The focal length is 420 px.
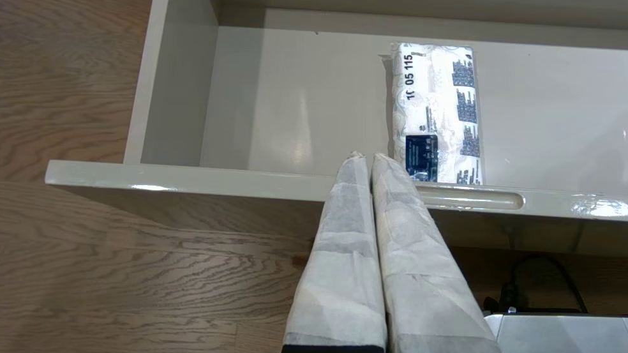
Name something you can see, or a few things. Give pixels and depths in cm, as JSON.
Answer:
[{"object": "slot handle", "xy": [471, 198], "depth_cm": 28.9}]

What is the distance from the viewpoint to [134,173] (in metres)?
0.307

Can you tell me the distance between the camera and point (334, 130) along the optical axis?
0.526m

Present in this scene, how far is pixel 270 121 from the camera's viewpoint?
0.532m

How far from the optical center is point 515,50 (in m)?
0.546

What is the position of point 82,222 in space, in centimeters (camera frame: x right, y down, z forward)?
(-49.7, 10.0, 91.3)

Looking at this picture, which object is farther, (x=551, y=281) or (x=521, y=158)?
(x=551, y=281)

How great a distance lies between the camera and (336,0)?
0.548 m

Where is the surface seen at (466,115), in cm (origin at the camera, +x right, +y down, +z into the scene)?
(18.1, -7.2, 48.4)

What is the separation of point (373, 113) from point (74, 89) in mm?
803

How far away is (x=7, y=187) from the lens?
94.7cm

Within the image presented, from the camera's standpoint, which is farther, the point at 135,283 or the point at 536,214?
the point at 135,283

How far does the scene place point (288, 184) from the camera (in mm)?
295

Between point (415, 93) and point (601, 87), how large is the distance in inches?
10.08

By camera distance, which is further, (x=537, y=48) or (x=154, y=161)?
(x=537, y=48)

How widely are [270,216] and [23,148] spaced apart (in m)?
0.866

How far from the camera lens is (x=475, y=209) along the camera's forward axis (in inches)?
11.31

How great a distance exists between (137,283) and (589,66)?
0.885m
